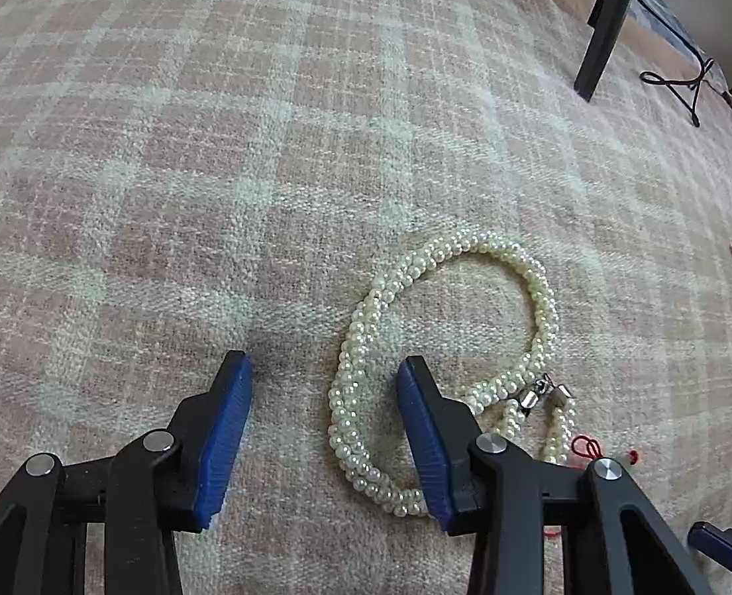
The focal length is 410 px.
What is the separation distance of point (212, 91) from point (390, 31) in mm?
100

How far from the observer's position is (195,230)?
120 mm

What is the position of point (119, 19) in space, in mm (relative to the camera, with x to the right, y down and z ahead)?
(-118, -135, 138)

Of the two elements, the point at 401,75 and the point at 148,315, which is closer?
the point at 148,315

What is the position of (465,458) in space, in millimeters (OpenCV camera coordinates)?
(21, 34, 80)

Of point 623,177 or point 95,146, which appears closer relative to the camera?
point 95,146

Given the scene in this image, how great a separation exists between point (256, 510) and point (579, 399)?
0.120 metres

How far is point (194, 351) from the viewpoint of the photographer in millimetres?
109

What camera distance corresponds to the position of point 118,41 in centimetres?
13.4

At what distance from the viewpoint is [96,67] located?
0.127 metres

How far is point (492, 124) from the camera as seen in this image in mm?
171

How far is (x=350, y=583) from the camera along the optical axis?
0.330 ft

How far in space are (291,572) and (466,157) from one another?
16.3cm

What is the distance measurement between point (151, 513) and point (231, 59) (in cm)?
16.6

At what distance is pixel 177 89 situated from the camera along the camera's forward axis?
0.440 feet

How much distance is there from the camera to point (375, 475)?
4.33 inches

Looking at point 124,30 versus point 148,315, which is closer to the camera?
point 148,315
